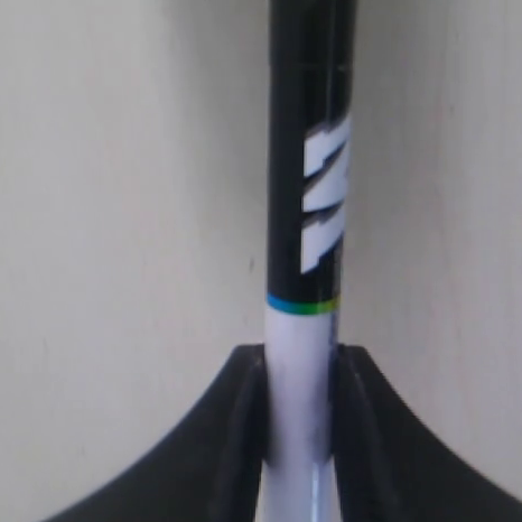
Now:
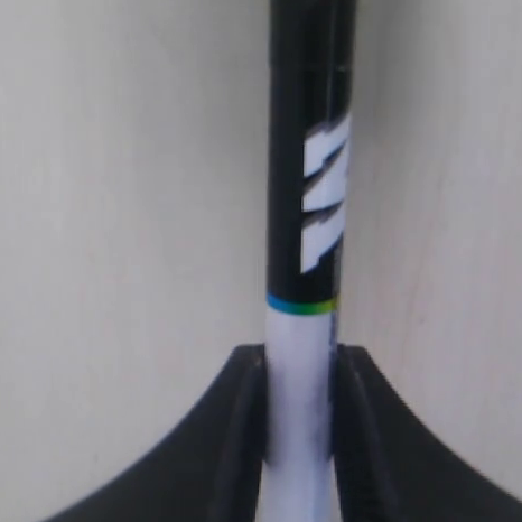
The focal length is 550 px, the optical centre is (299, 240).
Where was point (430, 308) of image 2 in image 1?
[455, 82]
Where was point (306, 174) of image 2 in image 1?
moved
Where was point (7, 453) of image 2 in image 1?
[67, 310]
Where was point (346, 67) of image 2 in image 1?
on the gripper
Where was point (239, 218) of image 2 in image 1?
[239, 22]
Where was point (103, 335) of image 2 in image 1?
[132, 175]
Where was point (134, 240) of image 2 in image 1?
[141, 68]
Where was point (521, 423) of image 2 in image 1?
out of view
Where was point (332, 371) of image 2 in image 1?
on the gripper
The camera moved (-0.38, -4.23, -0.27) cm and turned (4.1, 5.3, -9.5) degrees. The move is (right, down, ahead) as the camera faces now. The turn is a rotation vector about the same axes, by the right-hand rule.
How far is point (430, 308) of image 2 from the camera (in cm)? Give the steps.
Same point in image 1: (455, 82)
Lens distortion: small
Corrected for the turn = (455, 82) rotated by (-4.1, -5.3, 9.5) degrees = (419, 149)
Disparity in y = 149 − 308 = -159 px
Pixels from centre = 149 − 240 = -91 px
Depth = (focal length × move down − pixels from centre × move ahead) / disparity = (550 × (-4.23) − (-91) × (-0.27)) / (-159) = (-2326.5 − 24.57) / (-159) = -2351.07 / (-159) = 14.8 cm
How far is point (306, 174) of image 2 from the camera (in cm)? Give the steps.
Same point in image 1: it moved, so can't triangulate
Depth ≈ 9.2 cm
